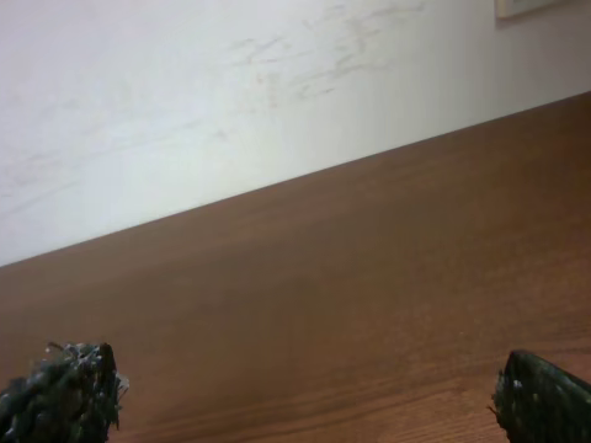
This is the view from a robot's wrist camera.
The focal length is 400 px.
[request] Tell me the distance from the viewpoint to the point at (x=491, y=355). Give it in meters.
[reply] around 0.271 meters
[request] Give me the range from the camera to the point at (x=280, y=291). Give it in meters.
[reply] around 0.402 meters
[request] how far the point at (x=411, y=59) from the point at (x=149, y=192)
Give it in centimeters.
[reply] around 43.8 centimeters
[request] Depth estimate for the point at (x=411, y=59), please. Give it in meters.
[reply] around 0.556 meters
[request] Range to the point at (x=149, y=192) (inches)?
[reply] around 24.8 inches
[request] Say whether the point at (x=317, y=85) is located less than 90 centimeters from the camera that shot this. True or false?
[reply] true
